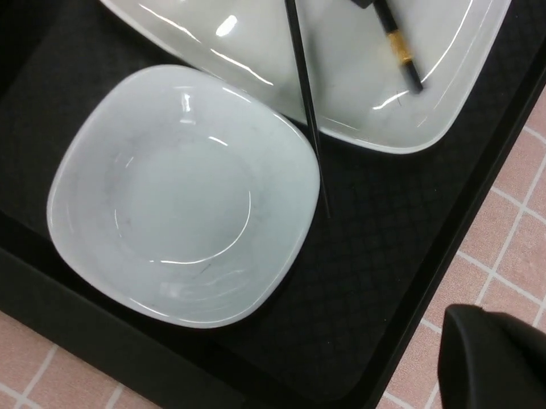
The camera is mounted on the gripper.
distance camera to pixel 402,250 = 312 mm
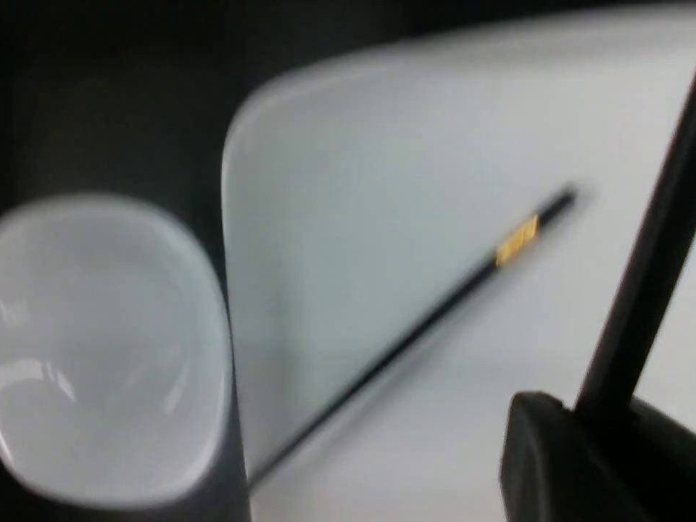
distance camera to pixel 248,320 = 314 mm
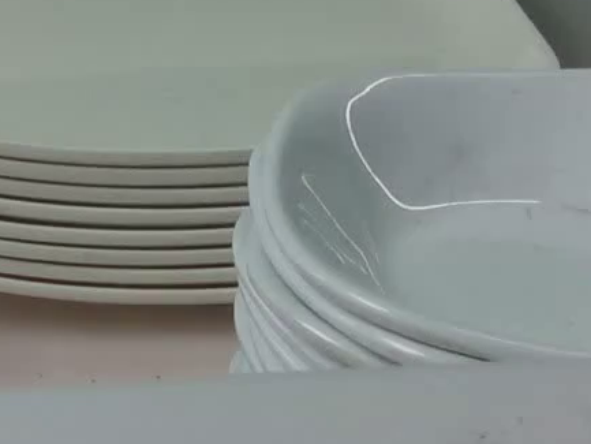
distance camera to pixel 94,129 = 417 mm
